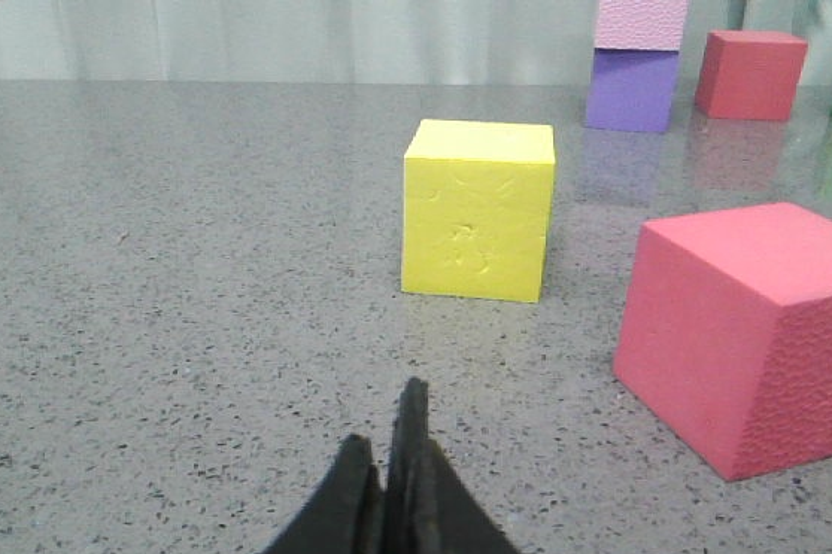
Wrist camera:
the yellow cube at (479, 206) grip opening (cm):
6.0
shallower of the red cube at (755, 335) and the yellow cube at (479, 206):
red cube
